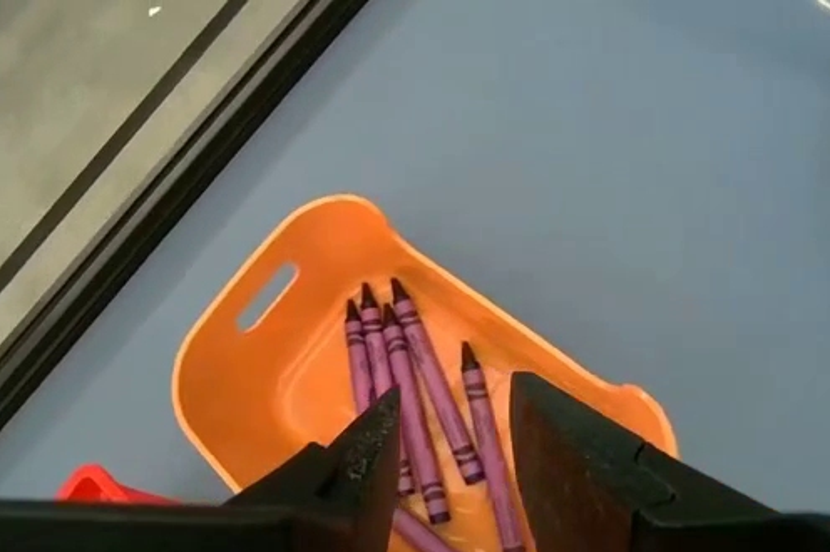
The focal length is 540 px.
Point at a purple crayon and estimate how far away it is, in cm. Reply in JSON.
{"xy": [439, 387], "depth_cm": 21.9}
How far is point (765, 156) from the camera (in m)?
0.222
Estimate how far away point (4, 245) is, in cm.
155.3
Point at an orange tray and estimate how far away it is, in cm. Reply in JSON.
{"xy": [260, 377], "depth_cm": 23.0}
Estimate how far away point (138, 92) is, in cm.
159.1
